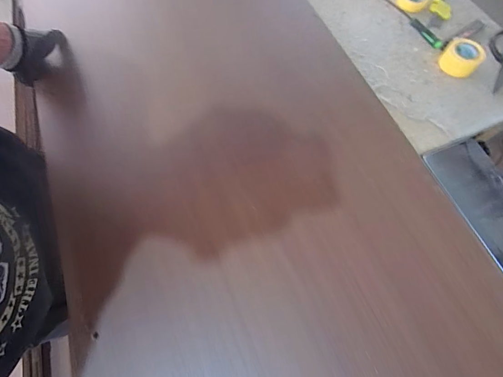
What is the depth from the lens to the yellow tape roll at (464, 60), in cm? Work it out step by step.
Opposite edges: (474, 41), (448, 75)
Real size parallel to the image plane ≈ 8.4 cm
Size in the image = √((474 − 448)² + (75 − 41)²) = 43 px
Focal length ≈ 290 px
Depth = focal length × real size / size in the image = 290 × 8.4 / 43 = 56.7 cm
